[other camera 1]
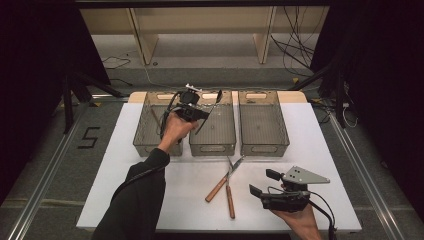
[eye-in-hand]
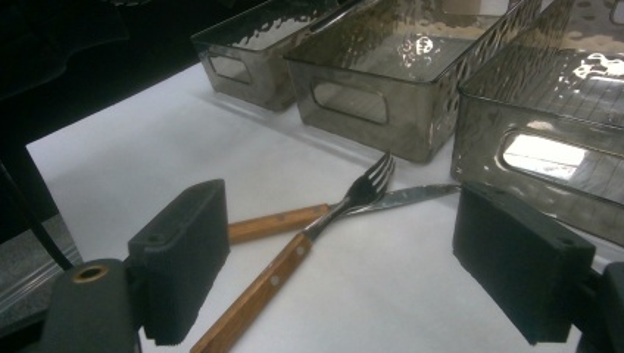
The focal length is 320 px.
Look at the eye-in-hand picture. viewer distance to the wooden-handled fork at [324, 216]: 23.8 cm
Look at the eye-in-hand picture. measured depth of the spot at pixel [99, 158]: 38.0 cm
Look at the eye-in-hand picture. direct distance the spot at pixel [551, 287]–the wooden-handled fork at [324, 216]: 17.7 cm
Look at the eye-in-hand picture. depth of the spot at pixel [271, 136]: 34.9 cm
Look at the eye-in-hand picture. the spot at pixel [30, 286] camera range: 115.2 cm
